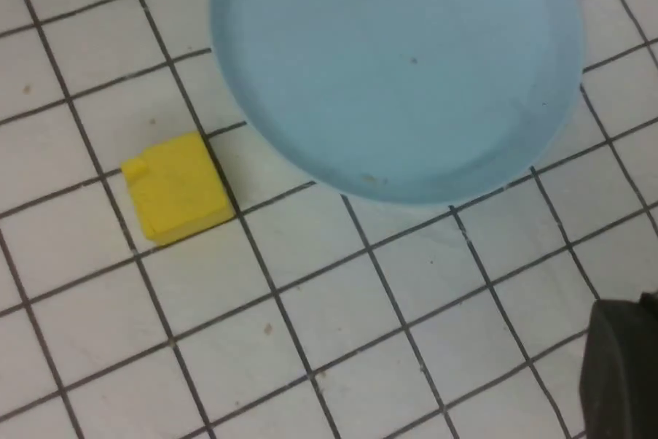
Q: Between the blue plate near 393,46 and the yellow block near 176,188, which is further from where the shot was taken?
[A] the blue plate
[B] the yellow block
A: A
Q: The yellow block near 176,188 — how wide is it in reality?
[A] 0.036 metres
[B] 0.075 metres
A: A
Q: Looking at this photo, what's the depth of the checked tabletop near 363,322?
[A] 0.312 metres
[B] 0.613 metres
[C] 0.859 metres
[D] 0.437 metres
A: A
